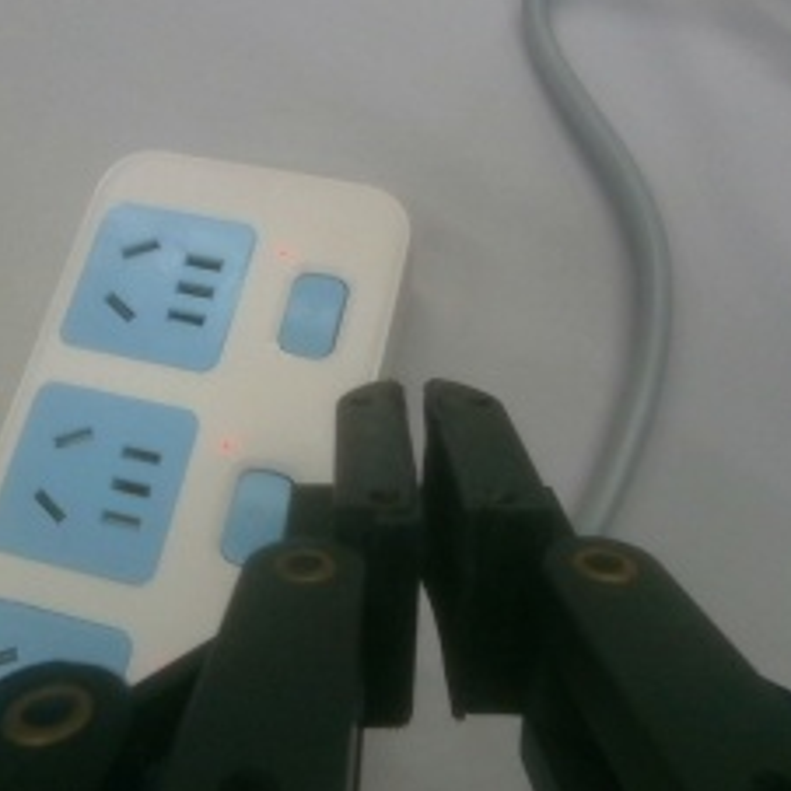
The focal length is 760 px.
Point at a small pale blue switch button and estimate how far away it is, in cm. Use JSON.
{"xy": [316, 295], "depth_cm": 15.4}
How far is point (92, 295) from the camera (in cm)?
15.7
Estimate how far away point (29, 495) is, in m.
0.144
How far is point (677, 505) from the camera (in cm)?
16.5
